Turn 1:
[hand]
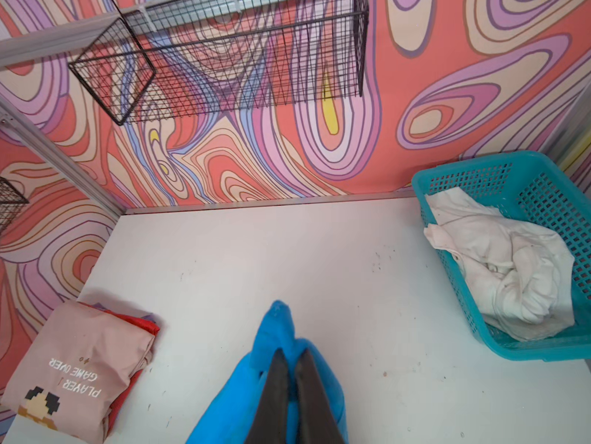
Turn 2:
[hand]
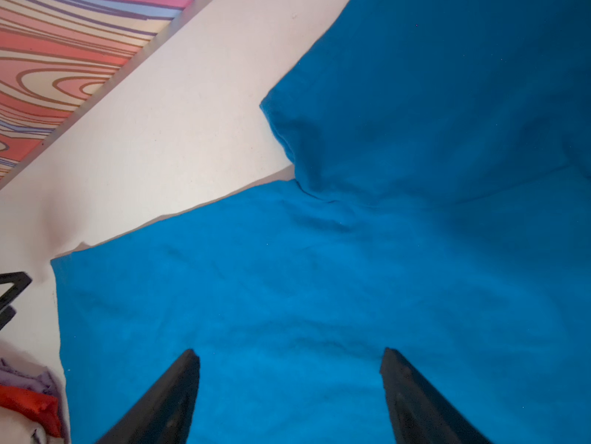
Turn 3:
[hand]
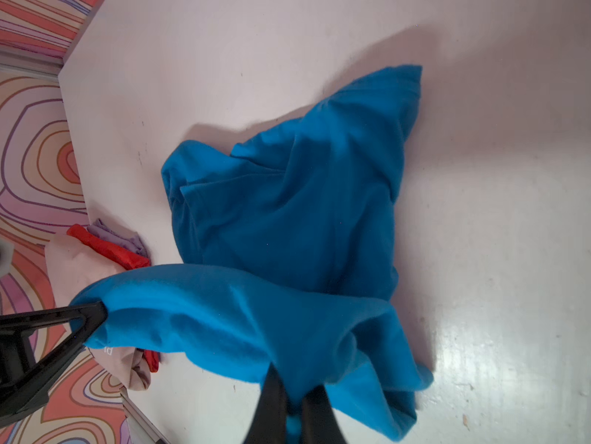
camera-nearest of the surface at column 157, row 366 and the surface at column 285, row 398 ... surface at column 285, row 398
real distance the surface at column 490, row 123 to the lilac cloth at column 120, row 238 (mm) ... 516
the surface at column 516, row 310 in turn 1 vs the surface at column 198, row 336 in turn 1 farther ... surface at column 198, row 336 in turn 1
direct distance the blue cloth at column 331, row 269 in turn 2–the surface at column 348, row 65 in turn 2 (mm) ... 133
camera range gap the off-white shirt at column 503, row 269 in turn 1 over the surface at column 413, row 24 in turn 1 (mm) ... 76
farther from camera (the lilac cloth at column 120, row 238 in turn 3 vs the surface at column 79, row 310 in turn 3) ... lilac cloth at column 120, row 238 in turn 3
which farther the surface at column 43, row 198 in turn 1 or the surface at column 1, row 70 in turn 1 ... surface at column 43, row 198 in turn 1
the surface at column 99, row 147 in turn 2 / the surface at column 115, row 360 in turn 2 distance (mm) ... 241
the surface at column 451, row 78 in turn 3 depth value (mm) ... 130
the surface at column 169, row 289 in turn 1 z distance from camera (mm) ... 632
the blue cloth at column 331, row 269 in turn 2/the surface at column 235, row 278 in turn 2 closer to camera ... blue cloth at column 331, row 269 in turn 2
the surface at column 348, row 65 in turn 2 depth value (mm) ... 171
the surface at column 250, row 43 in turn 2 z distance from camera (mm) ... 207
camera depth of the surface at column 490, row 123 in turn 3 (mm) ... 125
